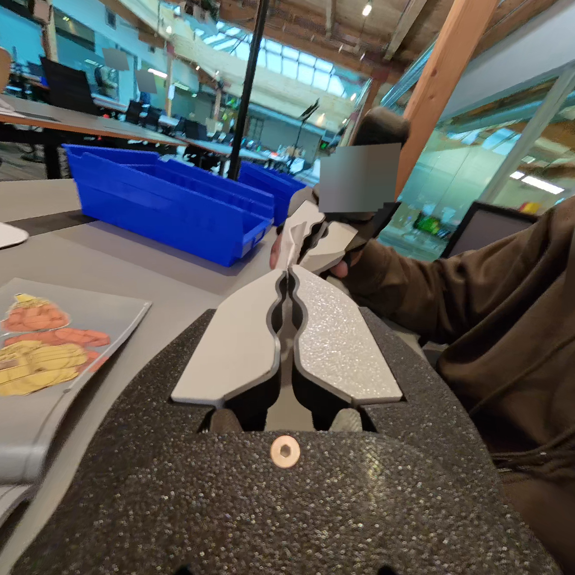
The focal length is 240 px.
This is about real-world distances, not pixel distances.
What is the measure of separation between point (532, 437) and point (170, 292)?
422 millimetres

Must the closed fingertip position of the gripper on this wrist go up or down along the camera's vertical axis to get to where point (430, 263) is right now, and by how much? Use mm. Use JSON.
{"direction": "up", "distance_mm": 30}

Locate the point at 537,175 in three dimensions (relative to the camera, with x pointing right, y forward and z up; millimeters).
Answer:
(3267, 3150, 1461)

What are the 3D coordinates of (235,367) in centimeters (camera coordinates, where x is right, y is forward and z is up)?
(-1.6, 7.2, -2.4)

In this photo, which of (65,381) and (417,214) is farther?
(417,214)

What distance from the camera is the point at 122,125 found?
2.387 m

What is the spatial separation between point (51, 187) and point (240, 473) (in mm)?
649

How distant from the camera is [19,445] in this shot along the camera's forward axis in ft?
0.407

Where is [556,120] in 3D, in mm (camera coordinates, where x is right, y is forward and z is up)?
(3393, 3039, 2103)

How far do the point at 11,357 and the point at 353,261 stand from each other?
316 millimetres

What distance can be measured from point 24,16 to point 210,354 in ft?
23.930

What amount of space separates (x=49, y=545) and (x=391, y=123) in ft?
0.931

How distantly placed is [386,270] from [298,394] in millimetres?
327

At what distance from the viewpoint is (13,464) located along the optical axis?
4.79 inches

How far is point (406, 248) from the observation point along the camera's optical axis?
14.536ft

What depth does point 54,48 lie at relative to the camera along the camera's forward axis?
4.311 metres

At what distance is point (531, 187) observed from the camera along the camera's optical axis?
302.5cm

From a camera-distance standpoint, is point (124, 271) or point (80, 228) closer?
point (124, 271)

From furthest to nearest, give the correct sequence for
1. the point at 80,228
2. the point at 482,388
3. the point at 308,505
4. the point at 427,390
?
the point at 80,228
the point at 482,388
the point at 427,390
the point at 308,505

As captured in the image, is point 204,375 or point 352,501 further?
point 204,375

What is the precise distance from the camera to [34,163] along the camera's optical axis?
2.929m

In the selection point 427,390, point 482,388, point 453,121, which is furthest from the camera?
point 453,121

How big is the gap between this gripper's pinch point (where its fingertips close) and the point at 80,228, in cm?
39.6

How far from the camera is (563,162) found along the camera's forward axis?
3143 millimetres

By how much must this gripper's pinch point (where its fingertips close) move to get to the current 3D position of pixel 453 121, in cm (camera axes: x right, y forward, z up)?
(280.9, 393.5, 279.9)

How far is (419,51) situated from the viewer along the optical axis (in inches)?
170.46

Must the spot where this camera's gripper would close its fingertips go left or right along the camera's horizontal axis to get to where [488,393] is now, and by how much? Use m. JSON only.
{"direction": "right", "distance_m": 0.241}
